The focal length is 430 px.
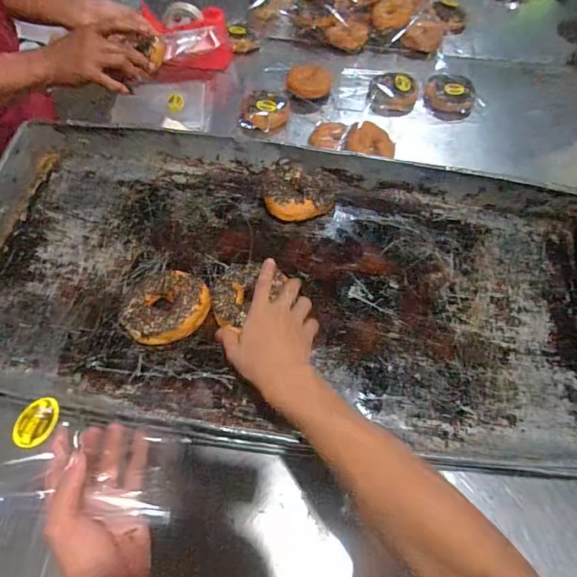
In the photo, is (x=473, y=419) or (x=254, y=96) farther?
(x=254, y=96)

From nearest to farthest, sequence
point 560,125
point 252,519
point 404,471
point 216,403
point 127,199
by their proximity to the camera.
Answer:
point 404,471
point 216,403
point 252,519
point 127,199
point 560,125

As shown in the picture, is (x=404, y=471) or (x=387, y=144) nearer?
(x=404, y=471)

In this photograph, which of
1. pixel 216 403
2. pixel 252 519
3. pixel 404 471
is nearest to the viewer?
pixel 404 471

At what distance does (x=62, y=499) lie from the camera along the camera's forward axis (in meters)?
0.312

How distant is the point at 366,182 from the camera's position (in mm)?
635

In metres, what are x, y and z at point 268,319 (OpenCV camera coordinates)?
(-0.020, 0.032, 0.445)

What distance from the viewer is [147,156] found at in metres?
0.637

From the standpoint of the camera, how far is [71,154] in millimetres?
638

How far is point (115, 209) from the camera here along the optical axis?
1.992 feet

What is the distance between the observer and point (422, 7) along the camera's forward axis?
3.500ft

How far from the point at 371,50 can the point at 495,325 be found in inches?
30.14

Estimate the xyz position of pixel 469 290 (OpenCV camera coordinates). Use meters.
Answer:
(0.246, 0.003, 0.581)

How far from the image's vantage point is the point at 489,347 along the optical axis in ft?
1.790

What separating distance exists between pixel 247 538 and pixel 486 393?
0.339 metres

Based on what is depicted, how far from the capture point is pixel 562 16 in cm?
110.1

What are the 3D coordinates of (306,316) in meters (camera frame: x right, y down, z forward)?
(0.020, 0.031, 0.477)

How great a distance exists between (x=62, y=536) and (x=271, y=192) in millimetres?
434

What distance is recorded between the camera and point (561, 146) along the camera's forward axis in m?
0.880

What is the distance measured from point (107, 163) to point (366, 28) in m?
0.731

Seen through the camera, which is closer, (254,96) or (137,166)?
(137,166)

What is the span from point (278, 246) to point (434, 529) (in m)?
0.373

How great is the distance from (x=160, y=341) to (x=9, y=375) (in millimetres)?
172
